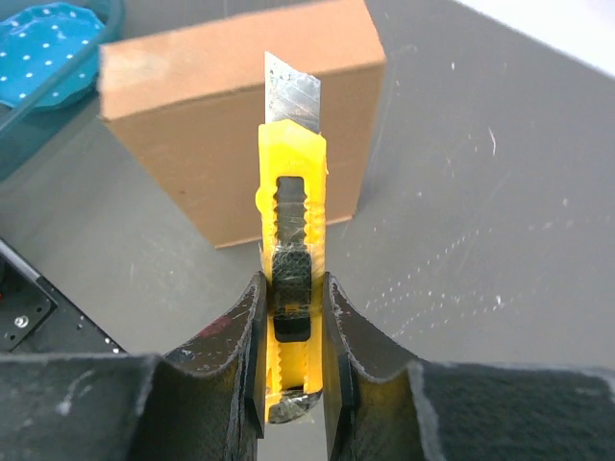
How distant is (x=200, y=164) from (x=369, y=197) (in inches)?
10.06

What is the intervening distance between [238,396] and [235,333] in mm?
28

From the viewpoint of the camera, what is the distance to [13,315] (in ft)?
1.461

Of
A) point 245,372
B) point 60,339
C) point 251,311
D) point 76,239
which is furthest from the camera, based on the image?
point 76,239

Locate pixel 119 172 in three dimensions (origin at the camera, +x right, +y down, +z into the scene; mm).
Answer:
(-259, -85, 516)

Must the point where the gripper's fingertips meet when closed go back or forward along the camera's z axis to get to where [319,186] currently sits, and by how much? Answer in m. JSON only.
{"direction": "back", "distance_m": 0.020}

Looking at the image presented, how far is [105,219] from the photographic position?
1.620 feet

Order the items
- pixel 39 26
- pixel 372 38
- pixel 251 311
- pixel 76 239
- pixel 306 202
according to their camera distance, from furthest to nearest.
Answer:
pixel 39 26 > pixel 76 239 > pixel 372 38 > pixel 306 202 > pixel 251 311

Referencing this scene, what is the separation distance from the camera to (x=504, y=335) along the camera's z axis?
1.417ft

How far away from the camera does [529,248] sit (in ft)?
1.524

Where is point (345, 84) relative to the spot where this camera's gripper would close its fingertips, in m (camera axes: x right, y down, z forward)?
(0.029, -0.119, 0.100)

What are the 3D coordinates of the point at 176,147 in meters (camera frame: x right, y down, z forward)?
(-0.096, -0.063, 0.274)

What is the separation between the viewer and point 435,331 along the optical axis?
43.6 centimetres

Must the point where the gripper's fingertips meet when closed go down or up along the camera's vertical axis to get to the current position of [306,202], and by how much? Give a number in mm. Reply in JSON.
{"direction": "up", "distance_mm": 31}

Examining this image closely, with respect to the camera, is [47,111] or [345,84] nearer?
[345,84]

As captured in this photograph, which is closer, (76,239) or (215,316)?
(215,316)

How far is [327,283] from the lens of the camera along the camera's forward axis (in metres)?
0.140

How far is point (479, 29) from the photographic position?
58.3 centimetres

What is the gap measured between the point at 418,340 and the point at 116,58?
396 mm

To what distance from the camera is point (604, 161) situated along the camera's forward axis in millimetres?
502

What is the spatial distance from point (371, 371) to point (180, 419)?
0.041 metres

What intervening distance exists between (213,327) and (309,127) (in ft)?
0.238

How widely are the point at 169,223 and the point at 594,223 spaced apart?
0.545 meters

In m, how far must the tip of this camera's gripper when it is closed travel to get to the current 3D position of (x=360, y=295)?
0.315

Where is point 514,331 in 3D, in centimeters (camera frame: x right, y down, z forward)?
(24.0, 11.4, 43.3)

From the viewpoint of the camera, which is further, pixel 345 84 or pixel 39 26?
pixel 39 26

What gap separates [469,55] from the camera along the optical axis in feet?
1.859
